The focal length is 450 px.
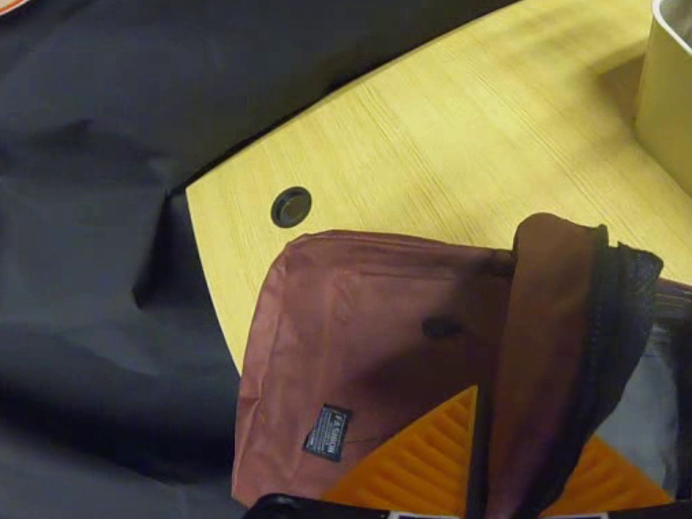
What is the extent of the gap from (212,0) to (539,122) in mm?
402

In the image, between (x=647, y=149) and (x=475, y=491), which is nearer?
(x=475, y=491)

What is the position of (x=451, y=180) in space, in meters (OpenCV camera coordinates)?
(0.117, -0.101, 0.474)

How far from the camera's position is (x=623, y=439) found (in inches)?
11.24

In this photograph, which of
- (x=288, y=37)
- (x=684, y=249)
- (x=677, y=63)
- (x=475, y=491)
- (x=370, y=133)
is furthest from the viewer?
(x=370, y=133)

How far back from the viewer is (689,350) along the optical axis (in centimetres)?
27.7

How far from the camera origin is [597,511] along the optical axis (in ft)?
0.223

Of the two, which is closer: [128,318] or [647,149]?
[647,149]

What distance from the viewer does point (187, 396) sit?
23.49 inches

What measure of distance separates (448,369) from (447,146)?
299 millimetres

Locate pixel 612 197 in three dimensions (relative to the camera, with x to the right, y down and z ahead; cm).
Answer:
(27.4, -7.3, 38.8)

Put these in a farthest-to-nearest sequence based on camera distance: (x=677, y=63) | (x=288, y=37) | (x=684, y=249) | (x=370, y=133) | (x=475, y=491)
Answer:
(x=370, y=133)
(x=288, y=37)
(x=684, y=249)
(x=677, y=63)
(x=475, y=491)

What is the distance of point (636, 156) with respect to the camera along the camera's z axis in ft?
1.271

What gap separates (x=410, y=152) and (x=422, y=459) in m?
0.461

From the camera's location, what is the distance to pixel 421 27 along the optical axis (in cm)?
48.7

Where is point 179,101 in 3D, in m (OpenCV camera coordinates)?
(-0.214, -0.201, 0.470)

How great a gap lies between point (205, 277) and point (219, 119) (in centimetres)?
24.5

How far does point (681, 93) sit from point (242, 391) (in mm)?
493

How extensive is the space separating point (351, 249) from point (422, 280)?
0.066 m

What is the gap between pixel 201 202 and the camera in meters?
0.634

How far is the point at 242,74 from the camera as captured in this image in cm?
46.8

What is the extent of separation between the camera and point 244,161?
62.2 cm

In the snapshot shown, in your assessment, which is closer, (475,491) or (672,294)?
(475,491)
